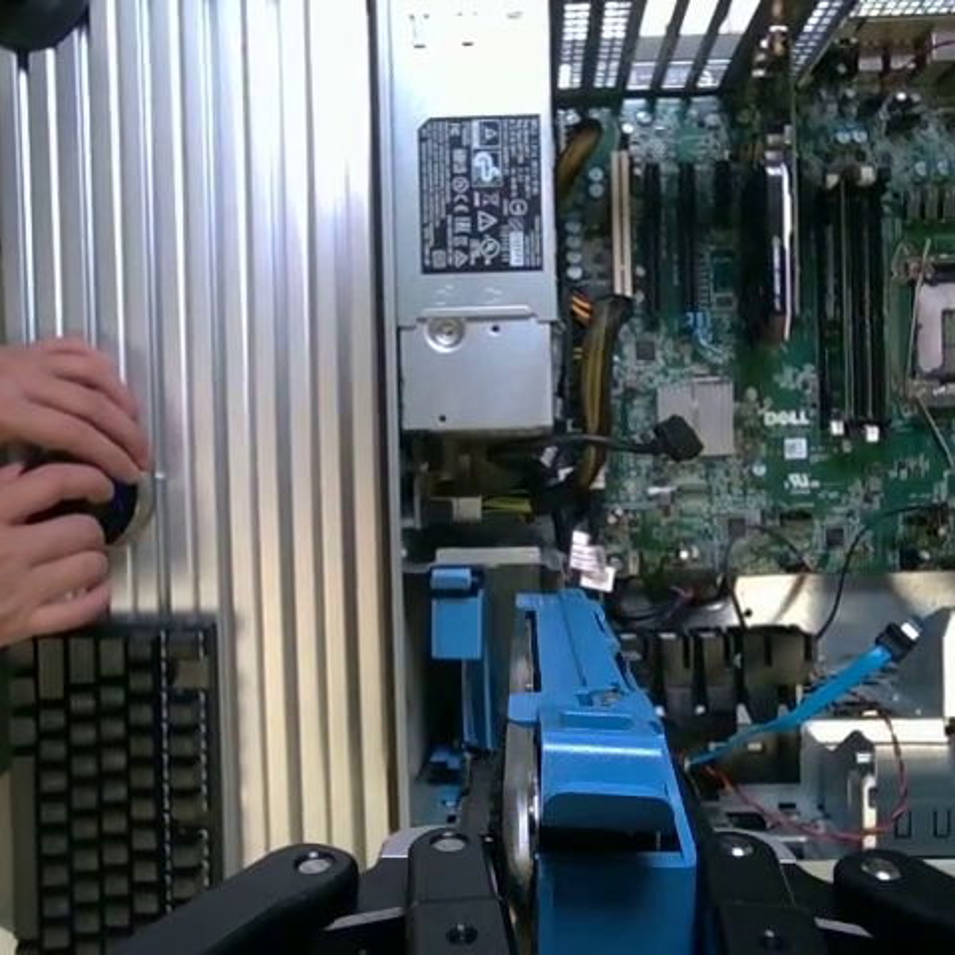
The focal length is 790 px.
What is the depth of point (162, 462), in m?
0.505
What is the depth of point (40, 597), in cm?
42.1
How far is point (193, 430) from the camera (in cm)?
50.2
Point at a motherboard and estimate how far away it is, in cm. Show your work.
Pixel: (928, 367)
Edges: (834, 79), (845, 558)
Apparent span = √((845 − 834)² + (558 − 79)²) = 479 px
True span ≈ 28.5 cm
Distance from the camera = focal length × true span / apparent span = 790 × 28.5 / 479 = 47.0 cm
